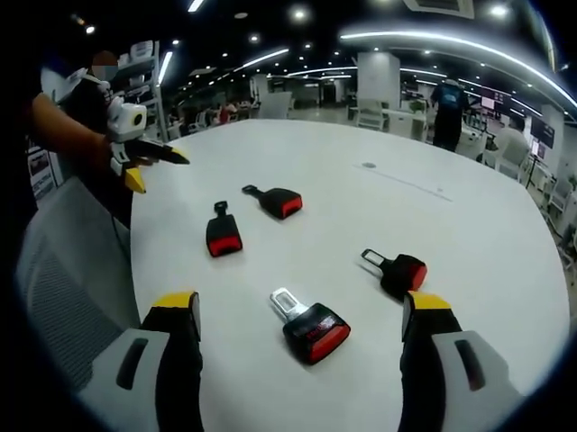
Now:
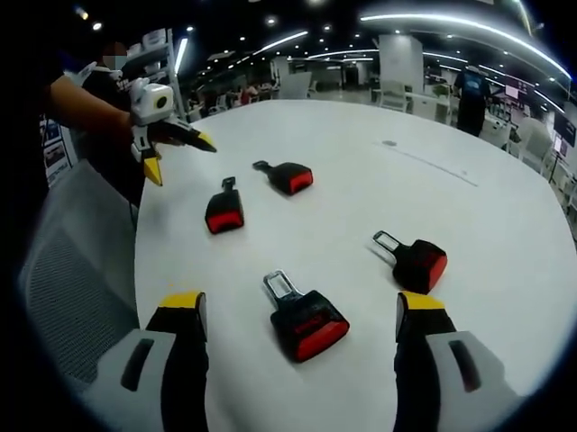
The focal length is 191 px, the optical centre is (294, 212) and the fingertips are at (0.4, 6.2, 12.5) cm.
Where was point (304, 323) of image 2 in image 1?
[313, 329]
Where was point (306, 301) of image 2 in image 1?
[311, 312]
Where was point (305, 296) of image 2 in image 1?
[310, 308]
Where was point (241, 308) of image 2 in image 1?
[252, 324]
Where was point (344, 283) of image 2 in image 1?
[340, 295]
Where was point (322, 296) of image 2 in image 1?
[325, 307]
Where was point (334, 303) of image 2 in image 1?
[335, 312]
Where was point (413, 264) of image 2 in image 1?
[397, 275]
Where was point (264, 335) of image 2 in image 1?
[277, 345]
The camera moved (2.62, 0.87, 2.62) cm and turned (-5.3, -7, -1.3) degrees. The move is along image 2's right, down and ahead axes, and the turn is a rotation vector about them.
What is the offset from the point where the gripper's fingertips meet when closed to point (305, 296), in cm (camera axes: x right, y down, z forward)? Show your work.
Match in image 1: (310, 308)
Lens distortion: small
With the camera's turn undone = (310, 308) rotated by (5.3, 7, 1.3) degrees = (331, 289)
Disparity in x = 331 - 305 = 26 px
Pixels from centre = 331 - 294 = 37 px
Depth = (focal length * move right - pixels from centre * move ahead) / disparity = (191 * 2.62 - 37 * 2.62) / 26 = (500.42 - 96.94) / 26 = 403.48 / 26 = 15.5 cm
Right of the camera ~ 0.9 cm
Down from the camera ~ 7.3 cm
Offset = (right, down, depth) - fingertips = (0.9, 7.3, 15.5) - (0.4, 6.2, 12.5) = (0.5, 1.1, 3.0) cm
If I closed now, would that point be between the fingertips? no
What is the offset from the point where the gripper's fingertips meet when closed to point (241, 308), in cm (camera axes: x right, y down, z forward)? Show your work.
Match in image 1: (252, 324)
Lens distortion: large, but it mostly cancels out here
With the camera's turn undone = (252, 324) rotated by (5.3, 7, 1.3) degrees = (275, 299)
Disparity in x = 275 - 241 = 34 px
Pixels from centre = 275 - 294 = -19 px
Depth = (focal length * move right - pixels from centre * move ahead) / disparity = (191 * 2.62 - (-19) * 2.62) / 34 = (500.42 - (-49.78)) / 34 = 550.2 / 34 = 16.2 cm
Right of the camera ~ -5.1 cm
Down from the camera ~ 9.2 cm
Offset = (right, down, depth) - fingertips = (-5.1, 9.2, 16.2) - (0.4, 6.2, 12.5) = (-5.5, 3.0, 3.7) cm
If I closed now, would that point be between the fingertips? no
